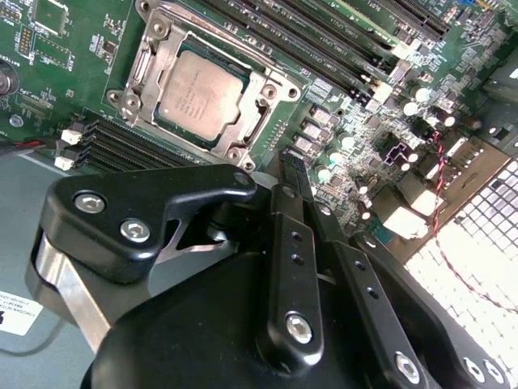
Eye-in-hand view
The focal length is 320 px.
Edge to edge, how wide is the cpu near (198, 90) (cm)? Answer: ~4.5 centimetres
